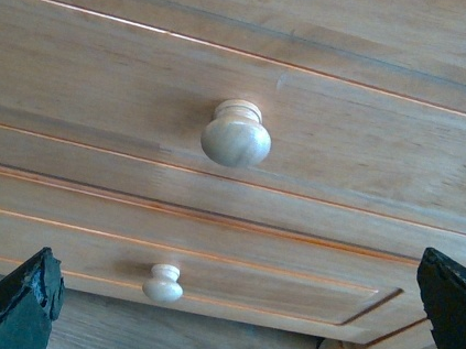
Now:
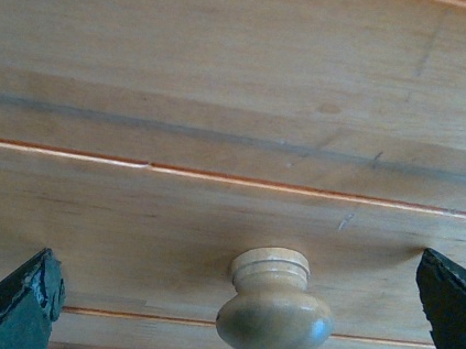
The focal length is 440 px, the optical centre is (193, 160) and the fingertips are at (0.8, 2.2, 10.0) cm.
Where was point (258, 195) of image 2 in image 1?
[229, 57]
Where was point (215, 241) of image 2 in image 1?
[204, 92]
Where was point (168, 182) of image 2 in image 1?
[178, 44]
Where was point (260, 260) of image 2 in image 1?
[230, 105]
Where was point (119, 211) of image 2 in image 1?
[150, 64]
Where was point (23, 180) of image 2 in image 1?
[100, 37]
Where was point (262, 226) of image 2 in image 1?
[232, 81]
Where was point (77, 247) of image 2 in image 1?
[122, 91]
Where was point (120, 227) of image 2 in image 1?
[149, 77]
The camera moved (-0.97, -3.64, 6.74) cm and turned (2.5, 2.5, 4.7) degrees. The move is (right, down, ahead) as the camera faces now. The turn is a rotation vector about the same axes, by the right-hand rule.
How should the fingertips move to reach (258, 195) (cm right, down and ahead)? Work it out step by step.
In image 1: (229, 57)
Lens distortion: small
Corrected for the turn = (229, 57) rotated by (-2.5, -2.5, -4.7) degrees = (202, 75)
Disparity in y = 75 - 195 = -120 px
Pixels from centre = 75 - 160 = -85 px
Depth = (focal length · move down - pixels from centre · move ahead) / disparity = (440 · (-3.64) - (-85) · 6.74) / (-120) = (-1601.6 - (-572.9)) / (-120) = -1028.7 / (-120) = 8.6 cm
Right of the camera = (x - centre x) · depth / focal length = (258 - 193) · 8.6 / 440 = 1.3 cm
Down from the camera = (y - centre y) · depth / focal length = (195 - 160) · 8.6 / 440 = 0.7 cm
From the fingertips = (right, down, depth) - fingertips = (1.3, 0.7, 8.6) - (0.8, 2.2, 10.0) = (0.5, -1.5, -1.4) cm
Between the fingers? no
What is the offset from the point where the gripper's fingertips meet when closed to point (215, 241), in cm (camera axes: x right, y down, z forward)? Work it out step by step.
In image 1: (204, 92)
Lens distortion: small
Corrected for the turn = (204, 92) rotated by (-2.5, -2.5, -4.7) degrees = (180, 112)
Disparity in y = 112 - 241 = -129 px
Pixels from centre = 112 - 160 = -48 px
Depth = (focal length · move down - pixels from centre · move ahead) / disparity = (440 · (-3.64) - (-48) · 6.74) / (-129) = (-1601.6 - (-323.52)) / (-129) = -1278.08 / (-129) = 9.9 cm
Right of the camera = (x - centre x) · depth / focal length = (215 - 193) · 9.9 / 440 = 0.5 cm
Down from the camera = (y - centre y) · depth / focal length = (241 - 160) · 9.9 / 440 = 1.8 cm
From the fingertips = (right, down, depth) - fingertips = (0.5, 1.8, 9.9) - (0.8, 2.2, 10.0) = (-0.3, -0.4, -0.1) cm
Between the fingers? yes
